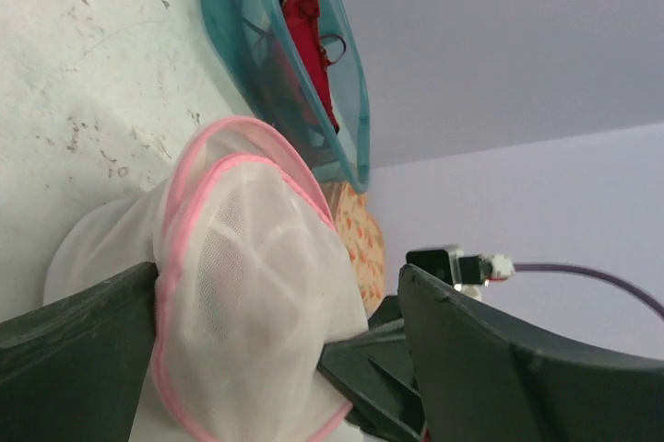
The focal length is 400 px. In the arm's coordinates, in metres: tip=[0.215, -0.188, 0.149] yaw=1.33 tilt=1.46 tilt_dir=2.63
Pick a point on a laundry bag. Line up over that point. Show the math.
Laundry bag: pixel (230, 226)
Where the gripper would land: (240, 275)
Gap right in the image ≈ -0.008 m
Gap up in the image ≈ 0.017 m
Image right, in the arm's axes = (cos(yaw), sin(yaw)) = (cos(1.33), sin(1.33)) = (0.238, 0.971)
Image up, in the arm's axes = (-sin(yaw), cos(yaw)) = (-0.971, 0.238)
Move = gap right × image right + gap up × image up = -0.008 × (0.238, 0.971) + 0.017 × (-0.971, 0.238) = (-0.018, -0.004) m
Target = tip + move = (0.215, -0.188) + (-0.018, -0.004) = (0.197, -0.192) m
Distance to move = √((-0.018)² + (-0.004)²) = 0.018 m
Lined up to begin with (within 0.02 m)? 0.018 < 0.02, so yes
